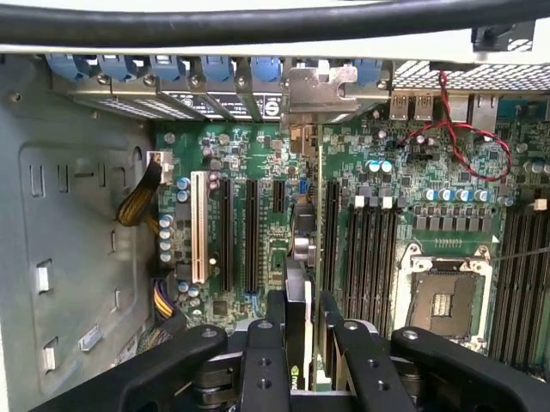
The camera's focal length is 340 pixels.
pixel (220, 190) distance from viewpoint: 25.6 cm
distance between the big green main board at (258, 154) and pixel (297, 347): 15.9 cm
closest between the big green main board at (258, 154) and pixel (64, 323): pixel (64, 323)
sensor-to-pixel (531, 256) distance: 26.5 cm
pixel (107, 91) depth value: 14.7 cm
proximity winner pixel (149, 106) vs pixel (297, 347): pixel (297, 347)
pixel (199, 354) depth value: 9.4 cm
